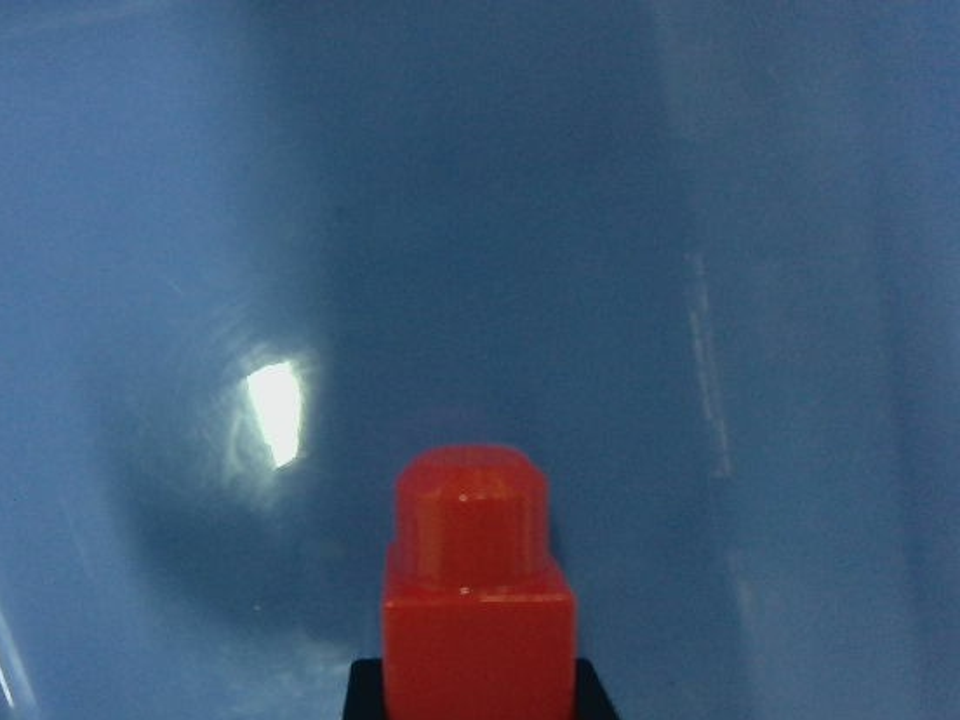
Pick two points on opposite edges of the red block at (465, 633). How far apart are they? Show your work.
True size ≈ 3.0 cm
Endpoints: (385, 633), (574, 633)
Apparent size = 574 − 385 = 189 px
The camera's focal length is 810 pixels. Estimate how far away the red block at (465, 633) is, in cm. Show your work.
Depth = focal length × true size ÷ apparent size = 810 × 3.0 ÷ 189 = 12.9 cm
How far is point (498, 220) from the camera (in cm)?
15.0
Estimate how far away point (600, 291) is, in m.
0.154
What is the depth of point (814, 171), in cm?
15.2
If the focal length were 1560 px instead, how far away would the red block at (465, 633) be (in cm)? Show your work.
Depth = focal length × true size ÷ apparent size = 1560 × 3.0 ÷ 189 = 24.8 cm
